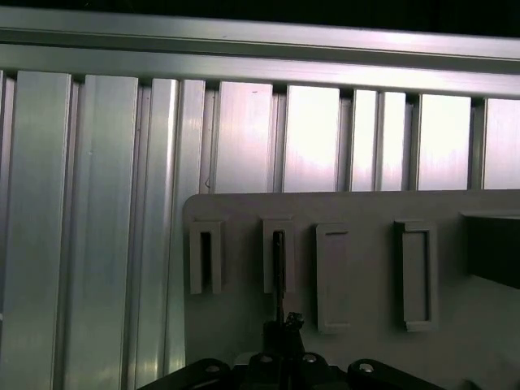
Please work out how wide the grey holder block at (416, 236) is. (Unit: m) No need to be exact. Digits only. 0.02
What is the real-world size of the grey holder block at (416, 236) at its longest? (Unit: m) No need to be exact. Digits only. 0.06
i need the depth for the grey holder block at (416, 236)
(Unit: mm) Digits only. 175
